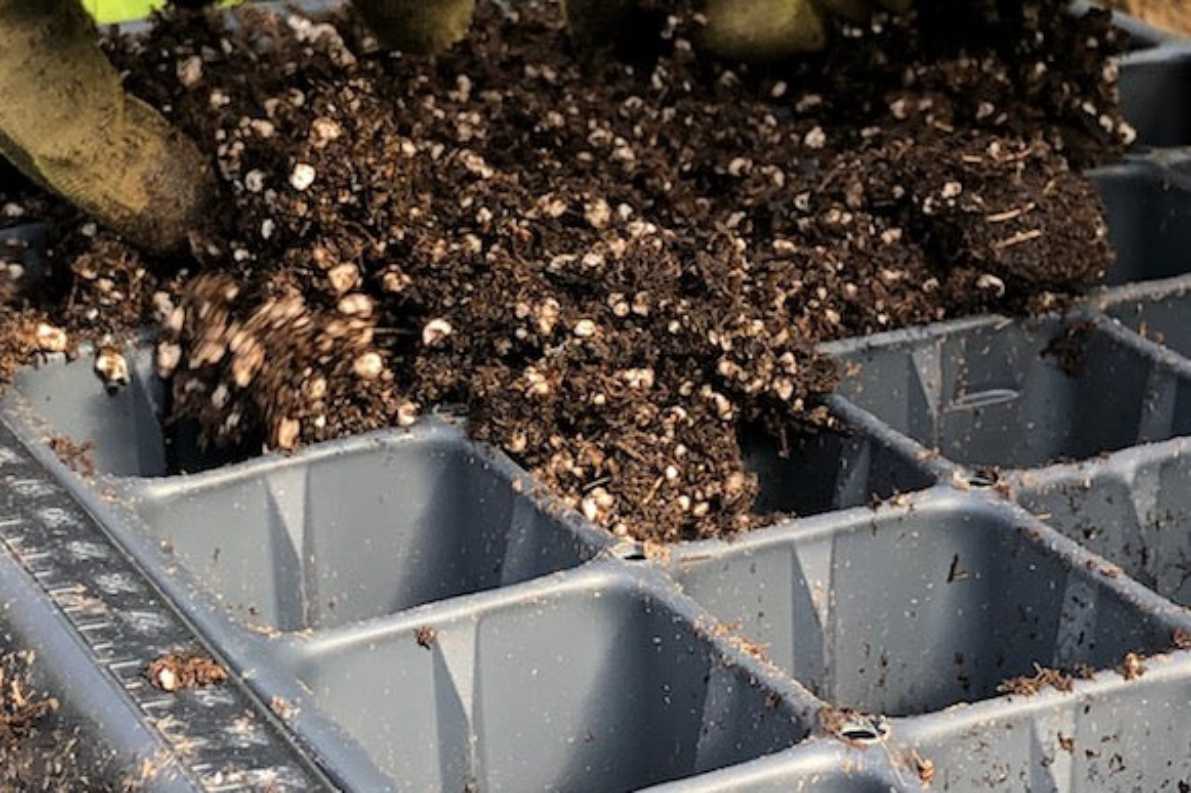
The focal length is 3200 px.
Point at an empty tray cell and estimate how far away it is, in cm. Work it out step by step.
Pixel: (542, 701)
Endpoints: (312, 701), (808, 718)
Span in pixels = √((808 − 312)² + (718 − 701)²) = 496 px
Actual span ≈ 6.0 cm
Distance = focal length × actual span / span in pixels = 3200 × 6.0 / 496 = 38.7 cm
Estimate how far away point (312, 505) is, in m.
0.418
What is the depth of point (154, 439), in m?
0.449
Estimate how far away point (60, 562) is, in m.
0.370
